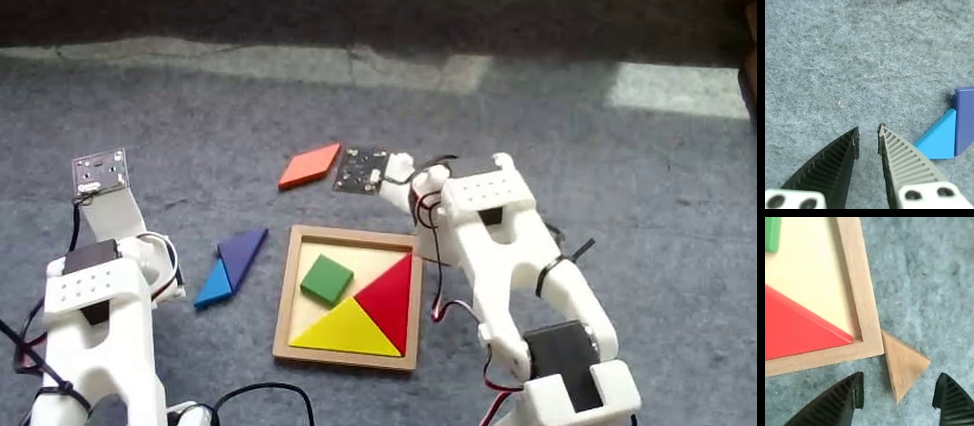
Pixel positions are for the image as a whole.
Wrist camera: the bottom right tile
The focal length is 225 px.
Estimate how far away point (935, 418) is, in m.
0.153
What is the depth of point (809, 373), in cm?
13.3
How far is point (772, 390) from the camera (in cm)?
13.5
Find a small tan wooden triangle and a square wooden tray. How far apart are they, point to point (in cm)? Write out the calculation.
Small tan wooden triangle: pixel (905, 361), depth ≈ 12.8 cm
Square wooden tray: pixel (862, 312), depth ≈ 11.5 cm
Offset in the image plane ≈ 3.6 cm
Depth offset = 12.8 - 11.5 = 1.3 cm
Straight-line distance = sqrt(offset in the image plane^2 + depth offset^2) = sqrt(3.6^2 + 1.3^2) = 3.8 cm
